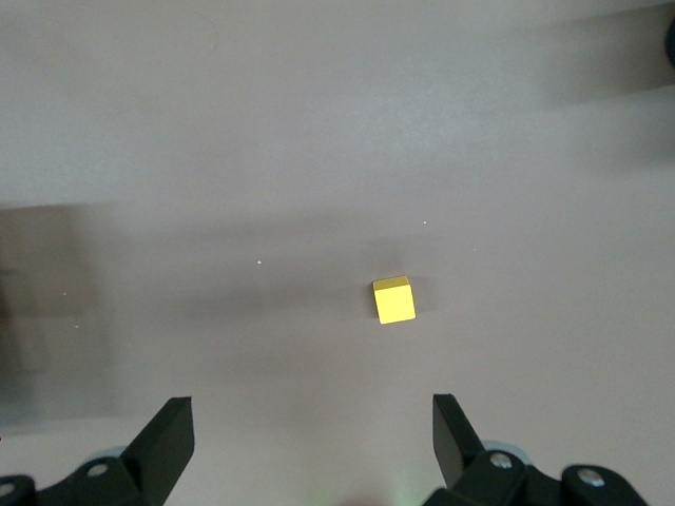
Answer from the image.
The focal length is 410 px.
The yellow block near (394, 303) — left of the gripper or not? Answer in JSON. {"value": false}
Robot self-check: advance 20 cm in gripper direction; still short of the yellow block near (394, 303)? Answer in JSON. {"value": true}
